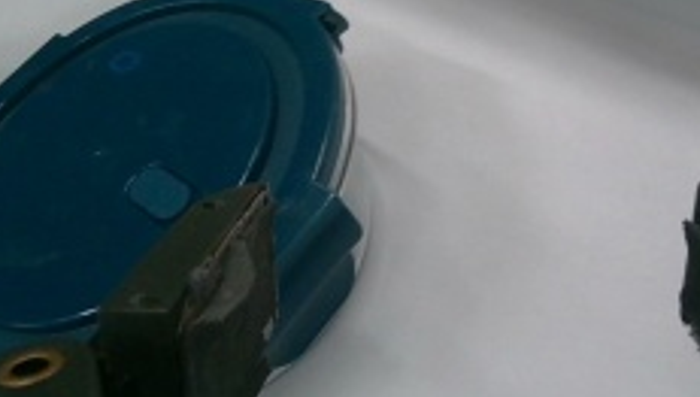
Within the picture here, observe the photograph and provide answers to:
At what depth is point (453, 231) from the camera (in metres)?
0.224

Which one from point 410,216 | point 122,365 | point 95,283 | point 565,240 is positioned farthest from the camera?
point 410,216

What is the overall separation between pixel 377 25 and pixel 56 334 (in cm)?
18.5

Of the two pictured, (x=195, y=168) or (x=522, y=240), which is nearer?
(x=195, y=168)

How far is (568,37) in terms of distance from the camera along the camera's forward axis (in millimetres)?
250

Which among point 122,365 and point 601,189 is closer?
point 122,365

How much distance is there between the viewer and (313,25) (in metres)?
0.200

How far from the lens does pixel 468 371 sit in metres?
0.197

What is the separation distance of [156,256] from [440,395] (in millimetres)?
136

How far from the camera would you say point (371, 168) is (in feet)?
0.829

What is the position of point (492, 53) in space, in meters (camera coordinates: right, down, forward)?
(0.058, -0.059, 0.261)

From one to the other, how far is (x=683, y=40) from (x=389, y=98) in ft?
0.375

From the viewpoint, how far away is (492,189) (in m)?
0.227

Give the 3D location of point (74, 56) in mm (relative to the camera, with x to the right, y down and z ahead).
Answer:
(-94, -49, 238)

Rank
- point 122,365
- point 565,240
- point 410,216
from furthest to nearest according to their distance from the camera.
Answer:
point 410,216
point 565,240
point 122,365

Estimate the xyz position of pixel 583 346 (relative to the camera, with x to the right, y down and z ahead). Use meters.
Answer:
(0.068, 0.044, 0.187)

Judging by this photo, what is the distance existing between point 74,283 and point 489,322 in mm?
118

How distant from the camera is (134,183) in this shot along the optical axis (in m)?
0.190

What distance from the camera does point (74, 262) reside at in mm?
185

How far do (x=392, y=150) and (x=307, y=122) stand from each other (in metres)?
0.080

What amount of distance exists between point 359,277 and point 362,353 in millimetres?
27

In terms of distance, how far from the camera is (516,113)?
241 millimetres

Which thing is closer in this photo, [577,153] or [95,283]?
[95,283]
